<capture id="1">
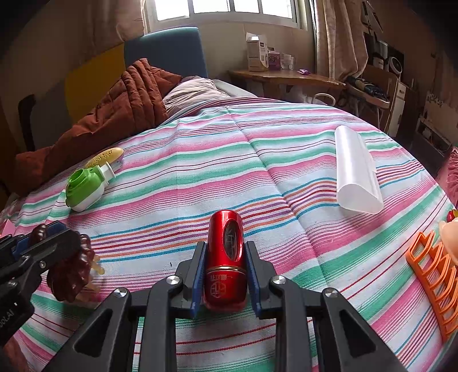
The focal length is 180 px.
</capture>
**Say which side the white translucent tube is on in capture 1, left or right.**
right

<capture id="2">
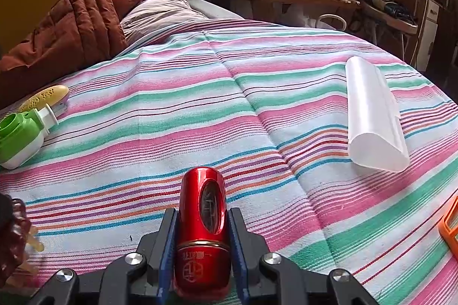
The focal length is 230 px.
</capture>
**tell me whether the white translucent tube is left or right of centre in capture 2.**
right

